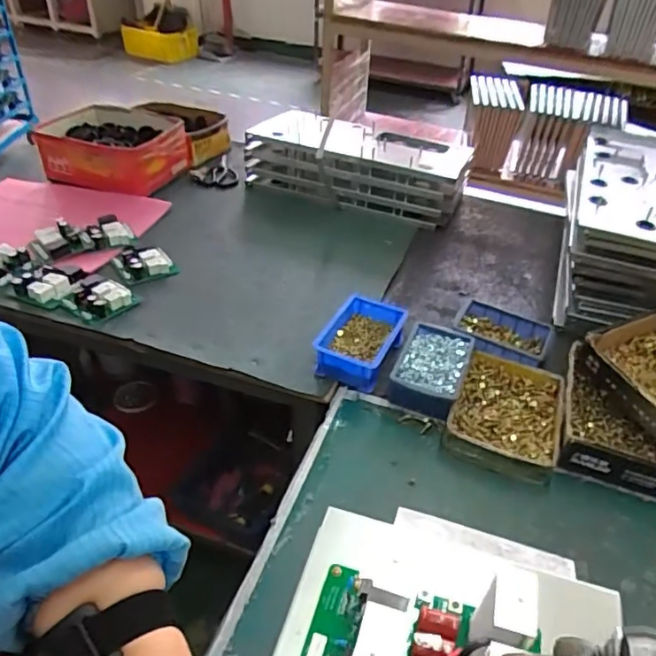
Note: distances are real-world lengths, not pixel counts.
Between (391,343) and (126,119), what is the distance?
0.869 metres

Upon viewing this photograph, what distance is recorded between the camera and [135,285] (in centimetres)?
95.5

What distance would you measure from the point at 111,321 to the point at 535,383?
641 mm

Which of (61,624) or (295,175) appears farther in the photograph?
(295,175)

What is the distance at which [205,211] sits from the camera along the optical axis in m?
1.164

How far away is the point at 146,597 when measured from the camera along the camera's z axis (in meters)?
0.304

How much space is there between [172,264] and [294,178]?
373 mm

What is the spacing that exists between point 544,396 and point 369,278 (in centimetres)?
38.9

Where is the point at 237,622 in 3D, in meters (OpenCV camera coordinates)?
(-0.085, 0.282, 0.528)

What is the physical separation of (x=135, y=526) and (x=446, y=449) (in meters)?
0.478

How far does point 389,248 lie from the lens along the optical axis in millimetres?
1119

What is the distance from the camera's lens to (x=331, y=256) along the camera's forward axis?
106.9 cm

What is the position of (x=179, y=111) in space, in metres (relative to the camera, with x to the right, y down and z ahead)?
(-0.357, -0.525, 1.377)

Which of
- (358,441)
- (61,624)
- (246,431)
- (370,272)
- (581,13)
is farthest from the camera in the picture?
(581,13)

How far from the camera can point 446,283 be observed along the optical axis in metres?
1.016

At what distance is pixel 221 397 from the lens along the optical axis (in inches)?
54.13

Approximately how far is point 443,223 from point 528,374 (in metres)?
0.498

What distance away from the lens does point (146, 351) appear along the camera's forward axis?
83.6cm

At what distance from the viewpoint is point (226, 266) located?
1022mm

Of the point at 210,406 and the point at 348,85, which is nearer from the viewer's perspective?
the point at 210,406

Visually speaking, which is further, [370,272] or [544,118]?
[544,118]

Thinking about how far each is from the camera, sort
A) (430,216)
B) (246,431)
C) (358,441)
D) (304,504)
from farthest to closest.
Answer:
(246,431) > (430,216) > (358,441) > (304,504)

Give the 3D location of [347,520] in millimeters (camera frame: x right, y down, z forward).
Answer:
(18, 166, 473)
